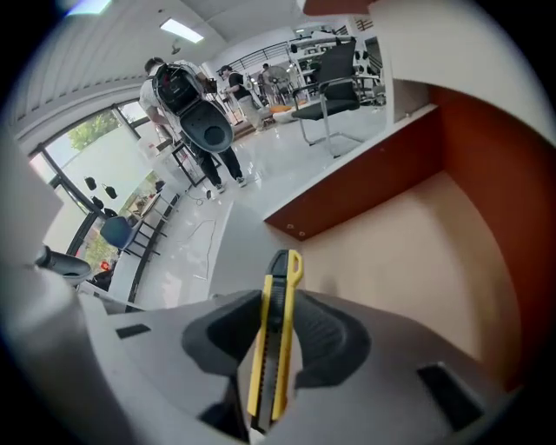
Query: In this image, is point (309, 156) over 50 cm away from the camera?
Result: Yes.
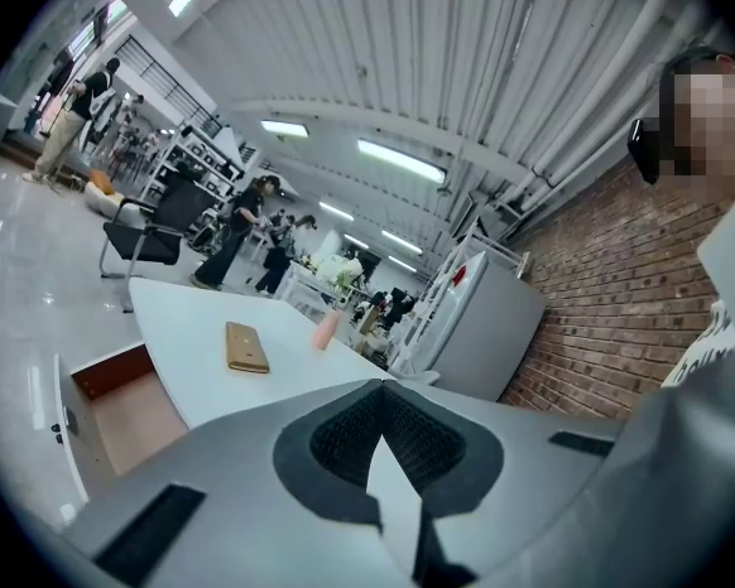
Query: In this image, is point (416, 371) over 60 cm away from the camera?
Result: Yes.
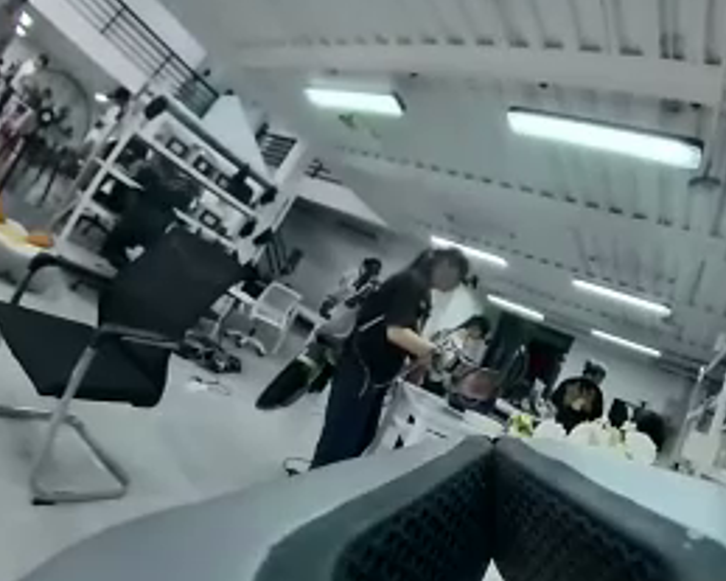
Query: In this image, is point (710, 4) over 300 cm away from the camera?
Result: No.
